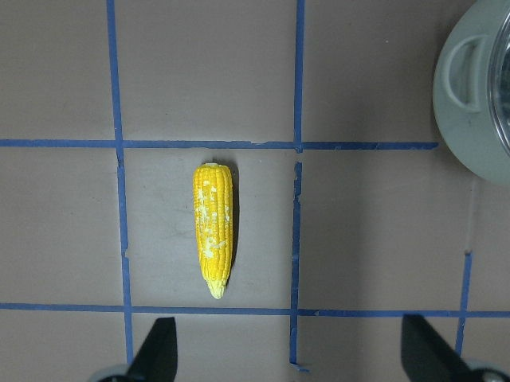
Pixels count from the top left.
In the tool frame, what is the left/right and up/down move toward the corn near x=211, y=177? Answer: Move 7.0 cm left and 4.4 cm up.
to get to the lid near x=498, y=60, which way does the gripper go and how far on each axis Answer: 22.2 cm right, 16.5 cm up and 21.3 cm forward, gripper frame.
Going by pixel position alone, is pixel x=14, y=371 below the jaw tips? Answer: Yes.
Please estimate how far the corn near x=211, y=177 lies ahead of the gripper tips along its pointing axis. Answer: Around 31.2 cm to go.
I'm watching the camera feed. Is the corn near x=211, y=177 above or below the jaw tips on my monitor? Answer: The corn near x=211, y=177 appears above the jaw tips in the camera image.
